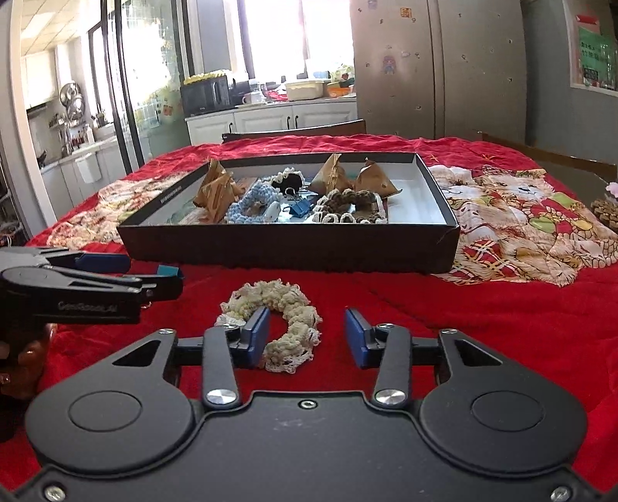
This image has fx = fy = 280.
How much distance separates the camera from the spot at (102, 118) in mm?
about 2717mm
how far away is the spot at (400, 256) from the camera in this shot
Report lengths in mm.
about 207mm
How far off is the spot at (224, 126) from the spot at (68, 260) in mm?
about 2022mm
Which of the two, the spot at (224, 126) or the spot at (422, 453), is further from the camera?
the spot at (224, 126)
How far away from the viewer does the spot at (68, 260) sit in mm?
about 175mm
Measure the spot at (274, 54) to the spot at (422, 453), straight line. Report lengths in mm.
about 2561mm
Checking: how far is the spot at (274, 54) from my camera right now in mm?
about 2013mm
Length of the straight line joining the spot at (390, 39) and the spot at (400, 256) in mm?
about 1367mm
